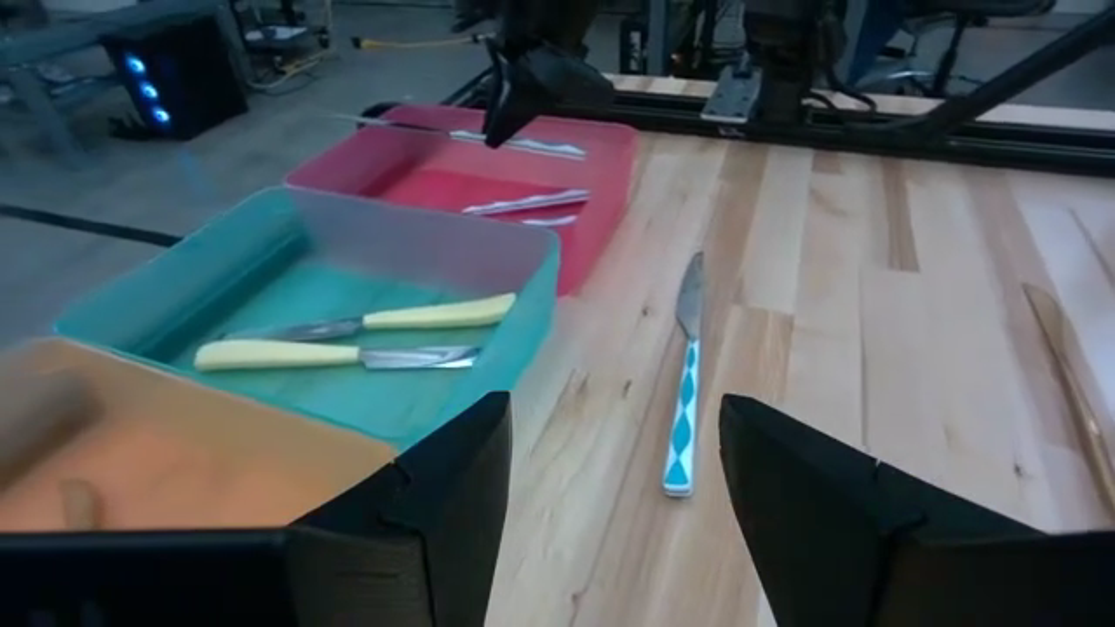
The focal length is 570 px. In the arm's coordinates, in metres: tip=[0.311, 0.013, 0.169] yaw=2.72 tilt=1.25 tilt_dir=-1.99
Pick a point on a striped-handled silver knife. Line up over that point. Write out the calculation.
Striped-handled silver knife: at (685, 377)
Where the gripper would land: below the image
Offset right in the image ≈ 0.062 m
Offset up in the image ≈ 0.175 m
Image right, in the arm's axes = (cos(yaw), sin(yaw)) = (cos(2.72), sin(2.72)) = (-0.912, 0.409)
Image up, in the arm's axes = (-sin(yaw), cos(yaw)) = (-0.409, -0.912)
Move = offset right * image right + offset up * image up = 0.062 * (-0.912, 0.409) + 0.175 * (-0.409, -0.912) = (-0.128, -0.134) m
Target = tip + move = (0.311, 0.013) + (-0.128, -0.134) = (0.183, -0.121) m
Length of the move = sqrt((-0.128)^2 + (-0.134)^2) = 0.185 m
Lined up already (within 0.02 m)? 0.185 >= 0.02, so no
